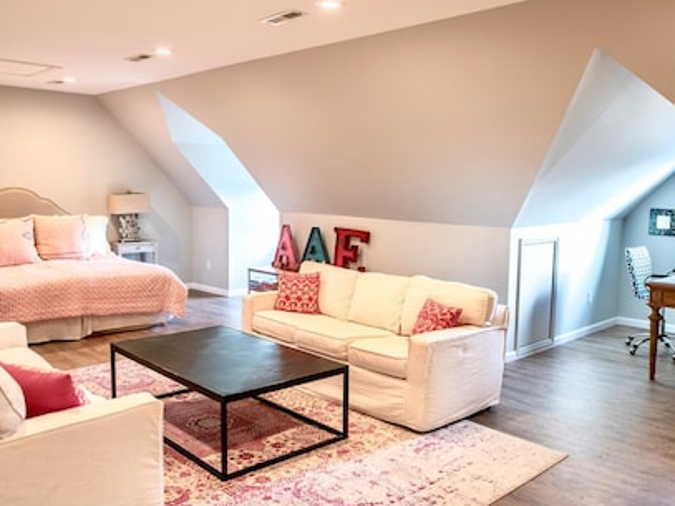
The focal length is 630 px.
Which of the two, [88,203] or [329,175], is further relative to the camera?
[88,203]

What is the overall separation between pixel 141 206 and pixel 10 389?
559 cm

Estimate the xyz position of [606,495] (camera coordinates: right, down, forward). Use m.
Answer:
(1.27, 1.15, 3.05)

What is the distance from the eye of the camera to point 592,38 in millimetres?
3396

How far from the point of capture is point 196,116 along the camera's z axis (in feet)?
20.8

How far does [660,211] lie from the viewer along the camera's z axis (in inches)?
248

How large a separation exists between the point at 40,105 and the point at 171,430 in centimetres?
487

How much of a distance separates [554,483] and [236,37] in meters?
3.31

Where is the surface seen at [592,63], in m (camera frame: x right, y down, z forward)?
(1.46, -1.08, 3.60)

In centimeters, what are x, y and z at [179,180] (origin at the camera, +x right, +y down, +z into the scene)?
(-201, -93, 805)

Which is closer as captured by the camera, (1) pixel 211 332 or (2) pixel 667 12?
(2) pixel 667 12

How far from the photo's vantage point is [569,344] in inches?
230

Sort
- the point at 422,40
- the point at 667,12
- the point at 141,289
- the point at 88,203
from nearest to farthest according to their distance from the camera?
1. the point at 667,12
2. the point at 422,40
3. the point at 141,289
4. the point at 88,203

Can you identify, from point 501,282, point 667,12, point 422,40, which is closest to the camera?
point 667,12

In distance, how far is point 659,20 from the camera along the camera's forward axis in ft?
10.3

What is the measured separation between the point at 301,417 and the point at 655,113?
10.6ft

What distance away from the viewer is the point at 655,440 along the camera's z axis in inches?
146

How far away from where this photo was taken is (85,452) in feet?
7.90

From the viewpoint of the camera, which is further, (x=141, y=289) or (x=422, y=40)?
(x=141, y=289)

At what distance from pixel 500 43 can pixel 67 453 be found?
10.2 feet

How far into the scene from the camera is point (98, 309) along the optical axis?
586 centimetres

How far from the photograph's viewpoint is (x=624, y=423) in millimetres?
3948

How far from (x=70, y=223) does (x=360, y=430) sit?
444 cm
